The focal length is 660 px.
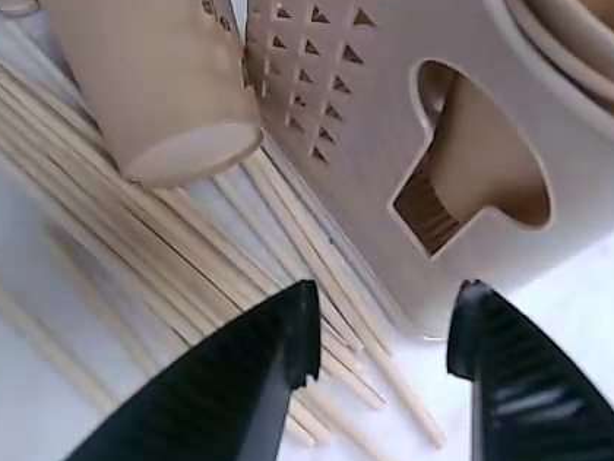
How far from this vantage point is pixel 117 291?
0.248 meters

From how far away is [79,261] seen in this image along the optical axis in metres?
0.251

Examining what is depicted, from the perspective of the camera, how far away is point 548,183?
0.461 ft

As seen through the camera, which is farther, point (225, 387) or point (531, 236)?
point (531, 236)

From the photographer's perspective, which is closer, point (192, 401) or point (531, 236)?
point (192, 401)

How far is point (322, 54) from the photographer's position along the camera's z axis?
0.201 m

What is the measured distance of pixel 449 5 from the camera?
13.8 centimetres

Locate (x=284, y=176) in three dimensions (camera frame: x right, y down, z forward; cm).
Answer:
(-0.9, -2.3, 27.8)

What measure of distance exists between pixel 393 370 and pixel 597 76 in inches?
6.15

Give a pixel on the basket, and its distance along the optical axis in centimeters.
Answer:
[369,60], 18.1 centimeters

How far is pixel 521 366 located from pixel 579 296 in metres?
0.186

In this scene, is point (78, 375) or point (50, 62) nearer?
point (78, 375)

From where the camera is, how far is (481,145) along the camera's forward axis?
0.162 meters

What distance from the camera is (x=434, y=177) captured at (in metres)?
0.190

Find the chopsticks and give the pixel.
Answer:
[107, 208]

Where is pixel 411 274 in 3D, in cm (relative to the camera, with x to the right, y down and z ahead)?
(3.7, 1.5, 22.9)

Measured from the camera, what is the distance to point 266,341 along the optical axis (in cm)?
11.8

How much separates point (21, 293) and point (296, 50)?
0.129 metres

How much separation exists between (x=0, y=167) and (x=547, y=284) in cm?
22.3
